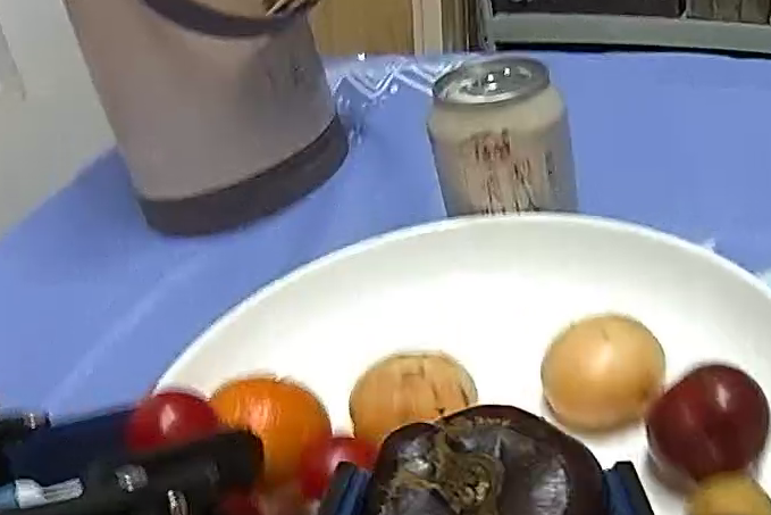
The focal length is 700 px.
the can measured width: 6.0 centimetres
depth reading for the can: 28.7 centimetres
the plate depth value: 30.2 centimetres
